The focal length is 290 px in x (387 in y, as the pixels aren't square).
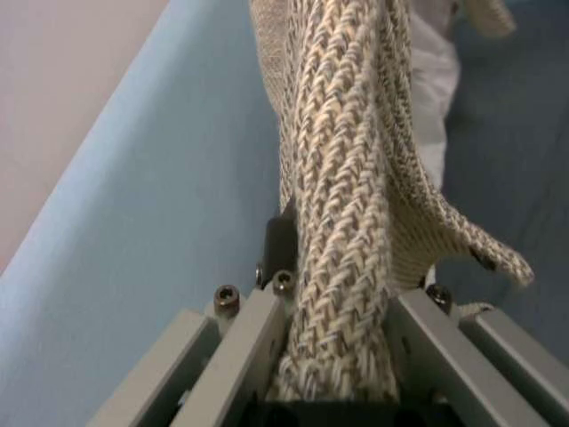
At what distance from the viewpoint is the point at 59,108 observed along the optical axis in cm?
51.4

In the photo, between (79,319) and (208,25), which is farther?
(208,25)

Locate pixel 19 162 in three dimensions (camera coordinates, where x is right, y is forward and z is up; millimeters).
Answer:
(-438, 476, 67)

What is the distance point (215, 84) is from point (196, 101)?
5.7 centimetres

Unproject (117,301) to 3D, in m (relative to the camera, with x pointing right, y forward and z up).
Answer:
(-0.276, 0.481, -0.107)

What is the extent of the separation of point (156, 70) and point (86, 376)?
1.369ft

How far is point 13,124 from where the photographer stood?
467 mm

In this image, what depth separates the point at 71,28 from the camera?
0.52m

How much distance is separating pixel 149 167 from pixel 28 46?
0.23 metres

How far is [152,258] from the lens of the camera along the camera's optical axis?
0.53 m

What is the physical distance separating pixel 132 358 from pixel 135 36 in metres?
0.50

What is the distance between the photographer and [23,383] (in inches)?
15.50

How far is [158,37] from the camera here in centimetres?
57.7

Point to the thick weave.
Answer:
(341,223)

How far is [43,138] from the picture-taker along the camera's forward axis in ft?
1.64

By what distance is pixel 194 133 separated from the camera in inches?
23.06
